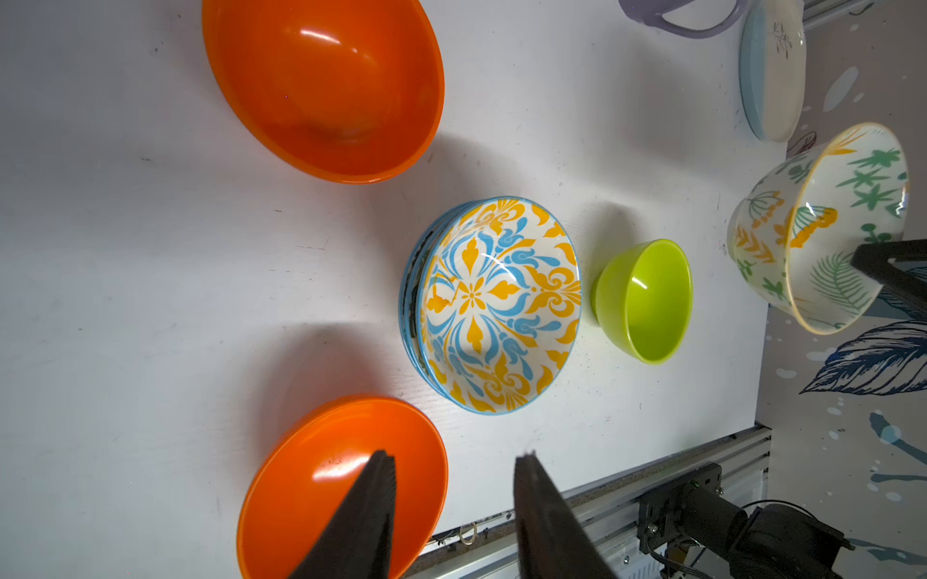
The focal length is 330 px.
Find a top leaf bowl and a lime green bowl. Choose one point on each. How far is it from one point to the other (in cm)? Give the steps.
Top leaf bowl: pixel (500, 290), depth ≈ 24.2 cm
Lime green bowl: pixel (642, 288), depth ≈ 34.4 cm
Gap in the image plane ≈ 16.3 cm
Depth gap = 34.4 - 24.2 = 10.2 cm
Straight-line distance = √(gap in the image plane² + depth gap²) = √(16.3² + 10.2²) = 19.2 cm
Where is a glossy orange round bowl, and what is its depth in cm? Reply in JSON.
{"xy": [330, 71], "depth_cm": 19.5}
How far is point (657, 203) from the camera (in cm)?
39.0
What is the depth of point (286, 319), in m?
0.20
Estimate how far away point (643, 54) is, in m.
0.36
